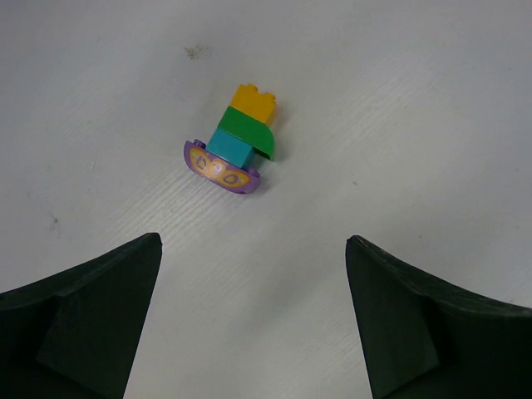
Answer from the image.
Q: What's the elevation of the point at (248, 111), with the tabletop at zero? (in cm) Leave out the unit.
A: 3.1
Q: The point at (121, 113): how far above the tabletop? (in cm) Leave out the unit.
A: 0.0
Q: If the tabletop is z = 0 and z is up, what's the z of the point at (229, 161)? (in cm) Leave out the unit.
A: 3.1
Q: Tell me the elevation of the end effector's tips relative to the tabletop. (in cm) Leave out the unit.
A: 12.4
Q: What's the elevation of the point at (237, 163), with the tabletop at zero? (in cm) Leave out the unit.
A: 3.1
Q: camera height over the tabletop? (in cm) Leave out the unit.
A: 27.3
